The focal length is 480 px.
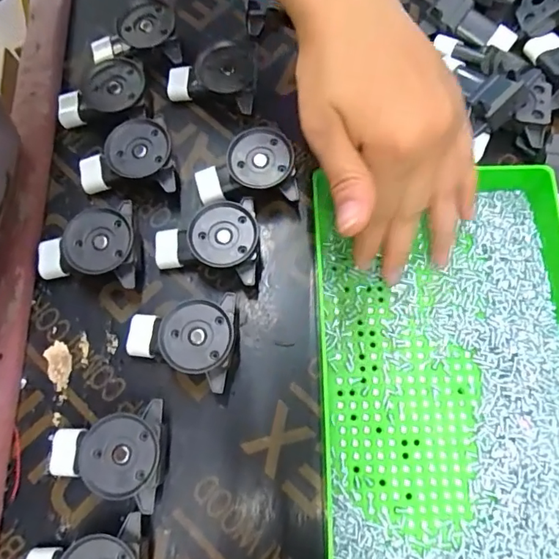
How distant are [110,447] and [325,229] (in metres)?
0.178

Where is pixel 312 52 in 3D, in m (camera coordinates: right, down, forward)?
(0.016, -0.110, 0.236)

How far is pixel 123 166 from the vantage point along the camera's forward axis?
0.318 metres

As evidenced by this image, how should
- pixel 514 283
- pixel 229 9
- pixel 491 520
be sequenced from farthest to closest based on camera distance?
1. pixel 229 9
2. pixel 514 283
3. pixel 491 520

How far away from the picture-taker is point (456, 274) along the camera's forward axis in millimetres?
301

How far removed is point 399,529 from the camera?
26.2 centimetres

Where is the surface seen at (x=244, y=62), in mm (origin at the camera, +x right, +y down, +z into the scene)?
(-24, -148, 331)

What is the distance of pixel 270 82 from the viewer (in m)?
0.365

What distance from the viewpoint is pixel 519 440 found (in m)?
0.266

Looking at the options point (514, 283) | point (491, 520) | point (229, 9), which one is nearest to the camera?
point (491, 520)

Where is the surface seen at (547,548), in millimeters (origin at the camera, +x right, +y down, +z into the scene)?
(137, 137, 248)

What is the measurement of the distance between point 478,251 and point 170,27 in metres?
0.263

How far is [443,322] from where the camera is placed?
0.293m

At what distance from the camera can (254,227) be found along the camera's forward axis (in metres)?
0.300

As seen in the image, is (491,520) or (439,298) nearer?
(491,520)

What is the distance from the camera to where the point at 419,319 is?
29.4cm

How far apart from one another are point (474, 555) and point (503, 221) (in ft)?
0.637

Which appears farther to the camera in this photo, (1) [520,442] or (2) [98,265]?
(2) [98,265]

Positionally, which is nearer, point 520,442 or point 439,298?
point 520,442

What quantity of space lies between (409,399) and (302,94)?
0.585 feet

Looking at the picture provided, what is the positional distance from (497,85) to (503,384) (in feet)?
0.619

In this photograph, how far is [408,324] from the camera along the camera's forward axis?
0.962 ft

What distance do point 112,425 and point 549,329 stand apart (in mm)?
255
